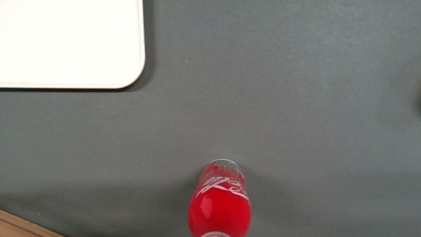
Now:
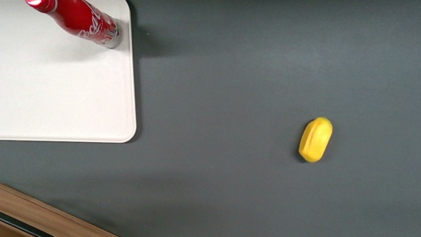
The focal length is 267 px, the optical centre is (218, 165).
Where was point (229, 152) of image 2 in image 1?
[310, 105]
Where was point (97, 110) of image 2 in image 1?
[74, 30]
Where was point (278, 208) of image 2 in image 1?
[386, 202]
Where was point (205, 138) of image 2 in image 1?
[268, 79]
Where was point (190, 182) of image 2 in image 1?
[238, 160]
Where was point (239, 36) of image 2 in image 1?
out of view
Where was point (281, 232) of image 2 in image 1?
out of view
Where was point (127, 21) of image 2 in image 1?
out of view
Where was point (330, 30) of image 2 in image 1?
out of view
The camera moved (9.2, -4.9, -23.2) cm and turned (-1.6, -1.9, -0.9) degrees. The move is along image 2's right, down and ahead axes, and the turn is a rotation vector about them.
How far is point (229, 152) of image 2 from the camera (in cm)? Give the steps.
In image 1: (310, 105)
Lens distortion: small
Without the rotation = (310, 105) rotated by (1.6, 1.9, 0.9) degrees = (322, 98)
Parallax in x = 322 - 229 = 93 px
Pixels from centre = 322 - 218 = 104 px
Depth = (focal length * move right - pixels from centre * move ahead) / parallax = (267 * 9.2 - 104 * (-23.2)) / 93 = (2456.4 - (-2412.8)) / 93 = 4869.2 / 93 = 52.4 cm
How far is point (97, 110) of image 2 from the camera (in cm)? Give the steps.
In image 1: (74, 30)
Lens distortion: small
Without the rotation = (74, 30) rotated by (1.6, 1.9, 0.9) degrees = (85, 21)
Parallax in y = 21 - 110 = -89 px
Pixels from centre = 21 - 165 = -144 px
Depth = (focal length * move down - pixels from centre * move ahead) / parallax = (267 * (-4.9) - (-144) * (-23.2)) / (-89) = (-1308.3 - 3340.8) / (-89) = -4649.1 / (-89) = 52.2 cm
